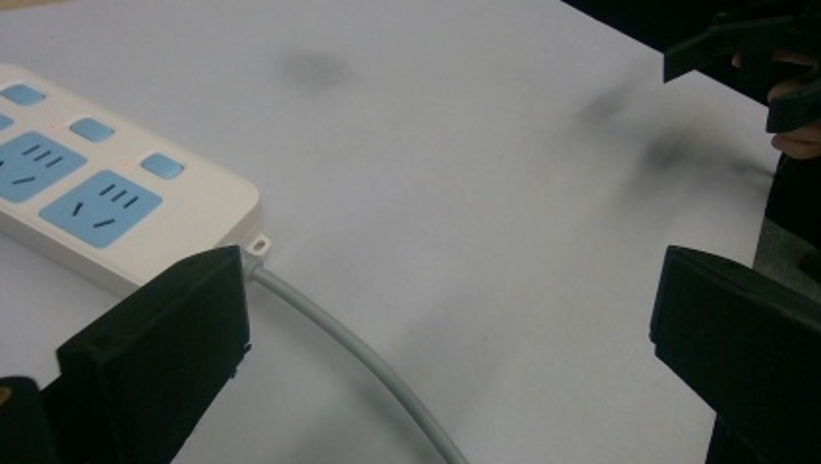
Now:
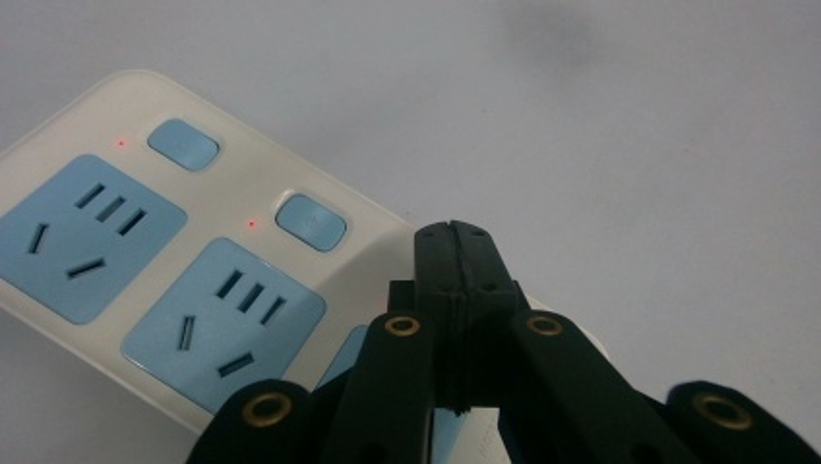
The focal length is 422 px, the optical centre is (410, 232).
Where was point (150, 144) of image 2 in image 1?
[0, 92]
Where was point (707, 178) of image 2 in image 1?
[403, 144]
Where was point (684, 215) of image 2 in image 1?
[379, 161]
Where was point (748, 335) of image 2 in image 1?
[404, 220]
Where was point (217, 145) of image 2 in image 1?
[44, 96]
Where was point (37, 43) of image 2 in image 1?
out of view
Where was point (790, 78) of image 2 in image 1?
[484, 98]
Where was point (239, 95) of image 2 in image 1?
[84, 94]
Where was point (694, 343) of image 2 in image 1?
[362, 222]
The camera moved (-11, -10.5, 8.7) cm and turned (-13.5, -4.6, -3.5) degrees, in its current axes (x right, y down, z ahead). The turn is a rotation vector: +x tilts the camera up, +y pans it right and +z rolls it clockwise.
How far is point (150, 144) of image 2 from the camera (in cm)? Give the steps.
Match in image 1: (0, 92)
Lens distortion: small
With the camera's turn undone = (0, 92) rotated by (13.5, 4.6, 3.5) degrees = (31, -40)
Shift in y = -40 − 144 = -184 px
Pixels from centre = -40 − 232 = -272 px
Depth = (focal length × move down − pixels from centre × move ahead) / shift = (422 × (-10.5) − (-272) × 8.7) / (-184) = (-4431 − (-2366.4)) / (-184) = -2064.6 / (-184) = 11.2 cm
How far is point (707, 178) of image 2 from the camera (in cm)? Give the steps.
Match in image 1: (403, 144)
Lens distortion: small
With the camera's turn undone = (403, 144) rotated by (13.5, 4.6, 3.5) degrees = (447, 33)
Shift in x = 447 − 707 = -260 px
Pixels from centre = 447 − 410 = 37 px
Depth = (focal length × move right − pixels from centre × move ahead) / shift = (422 × (-11) − 37 × 8.7) / (-260) = (-4642 − 321.9) / (-260) = -4963.9 / (-260) = 19.1 cm
